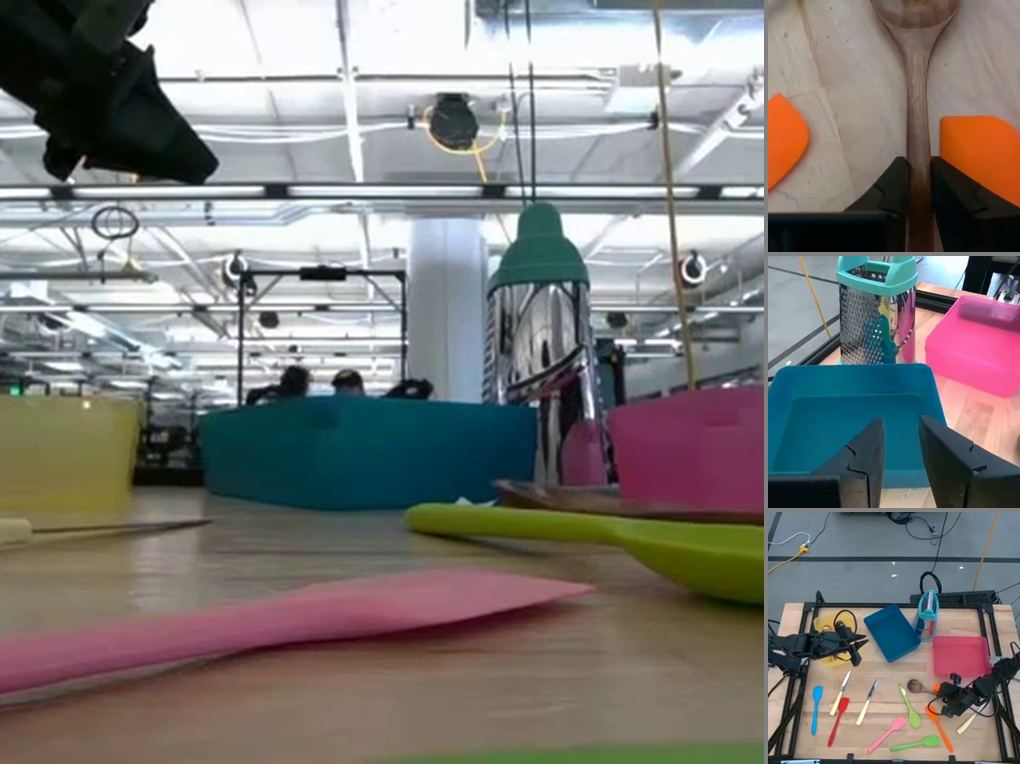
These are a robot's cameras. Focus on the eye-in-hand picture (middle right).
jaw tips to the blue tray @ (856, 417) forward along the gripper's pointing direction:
244 mm
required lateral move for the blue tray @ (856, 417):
left
